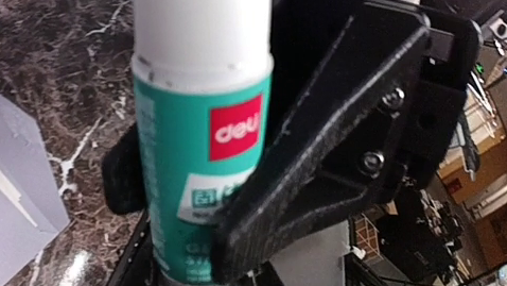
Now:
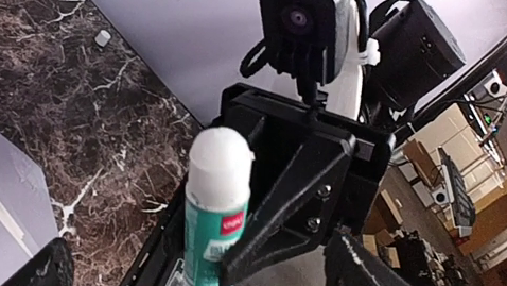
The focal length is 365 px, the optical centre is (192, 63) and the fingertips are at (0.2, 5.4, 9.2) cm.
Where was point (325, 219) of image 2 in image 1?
[389, 156]
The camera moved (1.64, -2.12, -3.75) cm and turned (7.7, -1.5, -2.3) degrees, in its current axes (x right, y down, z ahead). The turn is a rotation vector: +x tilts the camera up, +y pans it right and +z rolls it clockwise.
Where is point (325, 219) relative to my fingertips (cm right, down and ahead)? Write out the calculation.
Same point in image 1: (389, 156)
Lens distortion: significant, but it mostly cancels in the depth
With the camera's turn undone = (389, 156) rotated by (-7.7, 1.5, 2.3) degrees = (406, 221)
Parallax in x = 406 - 325 = 81 px
Pixels from centre = 406 - 192 = 214 px
Depth = (focal length * move right - pixels from centre * move ahead) / parallax = (365 * 1.64 - 214 * (-3.75)) / 81 = (598.6 - (-802.5)) / 81 = 1401.1 / 81 = 17.3 cm
Right of the camera ≈ 7.1 cm
Down from the camera ≈ 8.3 cm
Offset = (right, down, depth) - fingertips = (7.1, 8.3, 17.3) - (0.2, 5.4, 9.2) = (6.9, 2.9, 8.1) cm
If I closed now, would that point be between the fingertips? no
